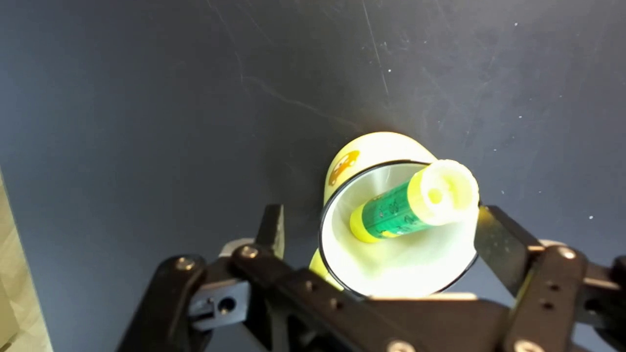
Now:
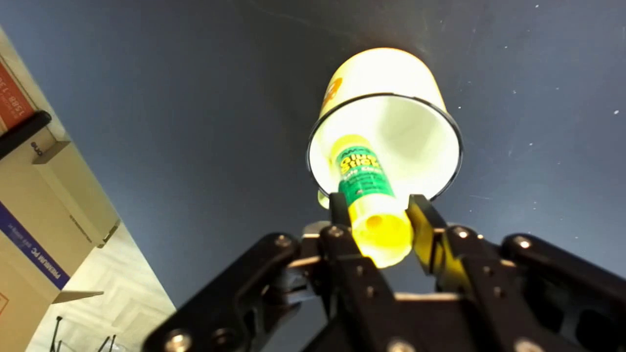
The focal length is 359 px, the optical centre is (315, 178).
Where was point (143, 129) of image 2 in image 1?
[108, 206]
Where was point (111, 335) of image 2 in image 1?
out of view
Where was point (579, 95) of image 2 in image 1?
[559, 198]
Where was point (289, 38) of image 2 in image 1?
[294, 122]
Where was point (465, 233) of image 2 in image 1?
on the gripper
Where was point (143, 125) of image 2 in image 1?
[109, 202]
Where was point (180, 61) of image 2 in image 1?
[173, 135]
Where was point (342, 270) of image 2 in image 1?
on the gripper
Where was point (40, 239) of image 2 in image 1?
out of view
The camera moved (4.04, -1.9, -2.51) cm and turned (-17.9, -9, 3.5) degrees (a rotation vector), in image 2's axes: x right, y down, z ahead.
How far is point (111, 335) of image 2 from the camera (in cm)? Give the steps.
Match in image 1: out of view, so can't triangulate
Depth: about 254.4 cm
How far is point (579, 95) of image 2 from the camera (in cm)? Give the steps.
Match in image 1: (559, 198)
Lens distortion: small
With the camera's turn undone = (559, 198) rotated by (17.9, 9, -3.5) degrees = (663, 58)
Parallax in x = 663 - 579 = 84 px
Pixels from centre = 663 - 315 = 348 px
Depth = (focal length * move right - pixels from centre * move ahead) / parallax = (359 * 4.04 - 348 * (-2.51)) / 84 = (1450.36 - (-873.48)) / 84 = 2323.84 / 84 = 27.7 cm
